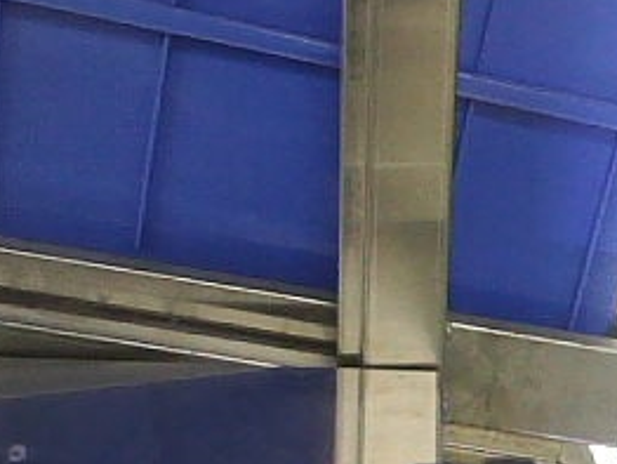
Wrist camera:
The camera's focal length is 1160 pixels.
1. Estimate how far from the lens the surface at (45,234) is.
77.8 centimetres
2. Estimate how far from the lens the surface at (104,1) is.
71.7 centimetres
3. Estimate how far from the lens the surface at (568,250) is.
75.2 centimetres
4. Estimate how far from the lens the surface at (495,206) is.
74.7 centimetres
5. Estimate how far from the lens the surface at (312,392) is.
64.1 centimetres
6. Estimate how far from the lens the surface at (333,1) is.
72.0 centimetres
